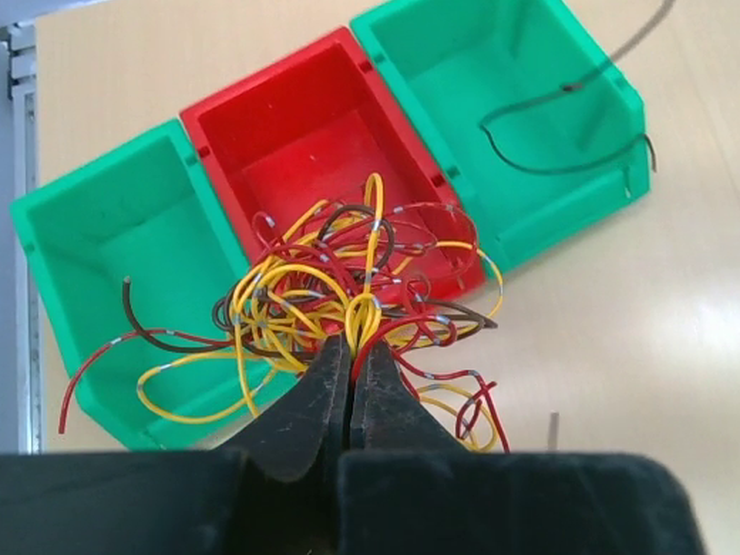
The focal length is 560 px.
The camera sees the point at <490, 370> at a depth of 36 cm.
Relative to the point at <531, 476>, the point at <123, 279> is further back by 37 cm.
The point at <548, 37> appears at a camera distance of 36 cm.
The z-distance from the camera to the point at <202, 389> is 37 cm.
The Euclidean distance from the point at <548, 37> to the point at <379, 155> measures 14 cm.
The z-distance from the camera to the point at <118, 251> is 41 cm.
